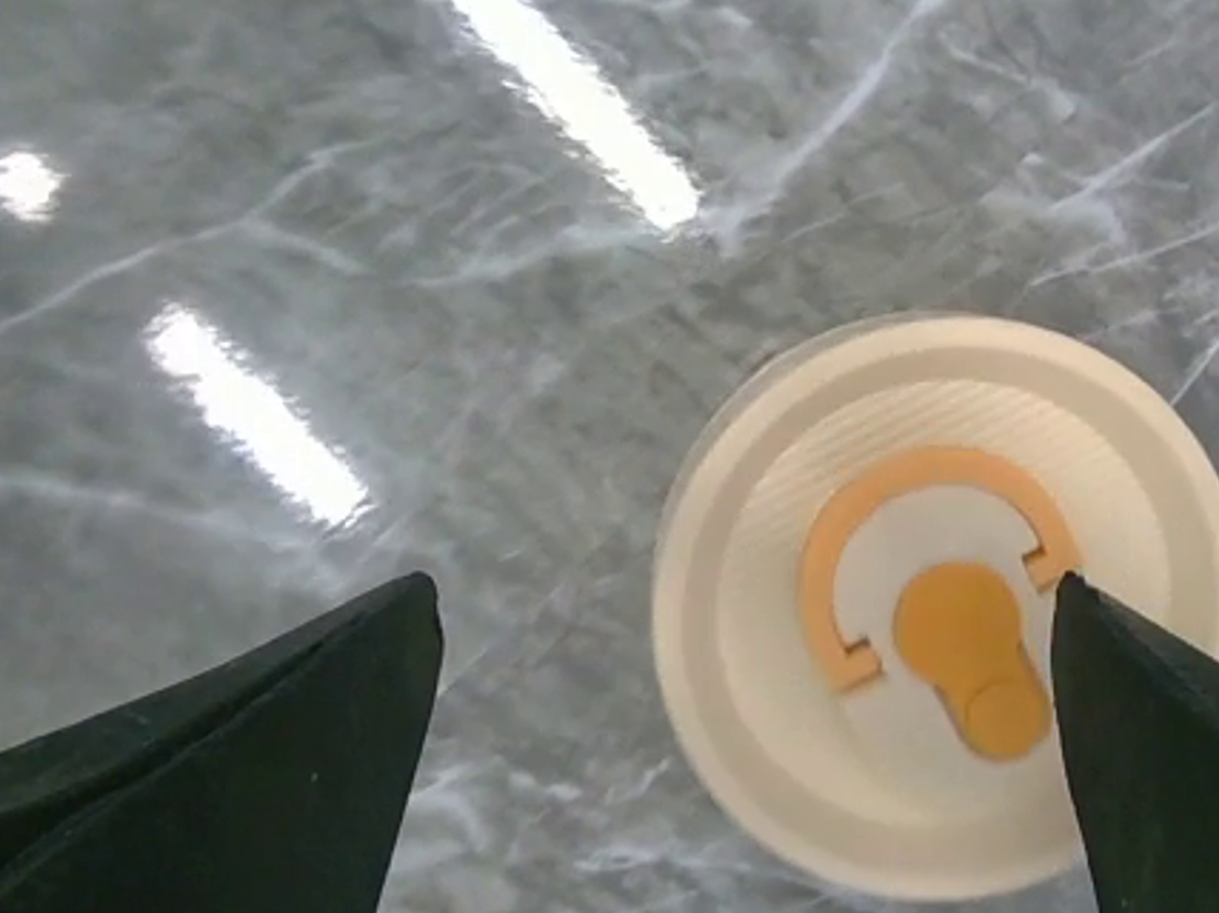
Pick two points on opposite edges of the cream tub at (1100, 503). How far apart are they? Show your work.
Actual size ~ 11.5 cm
Edges: (765, 847), (1100, 354)
Size in the image = sqrt((1100 - 765)**2 + (847 - 354)**2) = 596 px
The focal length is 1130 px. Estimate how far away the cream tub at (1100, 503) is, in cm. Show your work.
Depth = focal length * actual size / size in the image = 1130 * 11.5 / 596 = 21.8 cm
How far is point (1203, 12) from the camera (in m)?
0.267
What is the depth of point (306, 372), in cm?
26.7
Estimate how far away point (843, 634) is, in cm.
21.5
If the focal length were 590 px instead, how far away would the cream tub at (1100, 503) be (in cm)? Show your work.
Depth = focal length * actual size / size in the image = 590 * 11.5 / 596 = 11.4 cm
